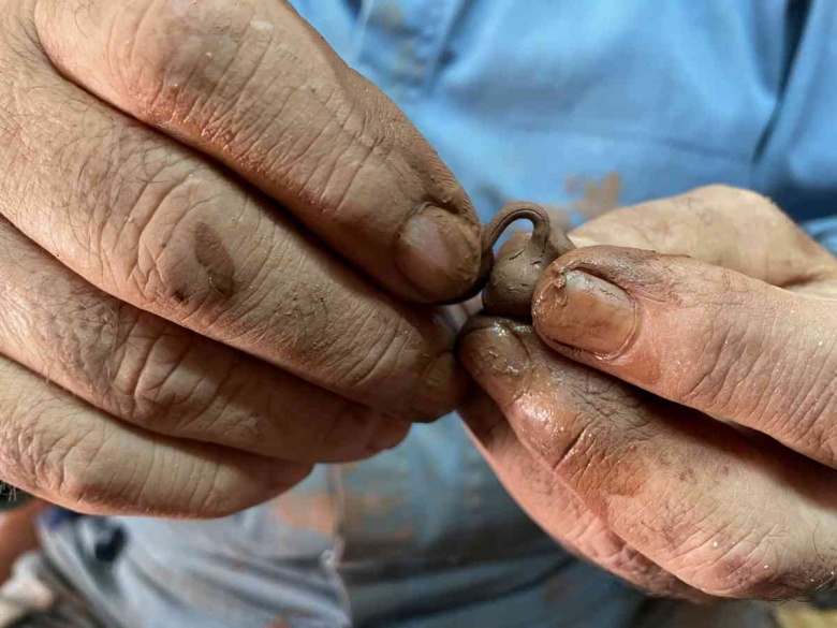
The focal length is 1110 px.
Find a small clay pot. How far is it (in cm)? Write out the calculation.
Location: (518, 260)
Opposite edges: (499, 316), (538, 205)
Apparent size = √((538 − 499)² + (316 − 205)²) = 118 px
True size ≈ 1.6 cm
Distance from the camera = focal length × true size / apparent size = 1110 × 1.6 / 118 = 15.1 cm
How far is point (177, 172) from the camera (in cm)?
13.5
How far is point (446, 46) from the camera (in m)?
0.20
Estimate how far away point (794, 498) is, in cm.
15.0
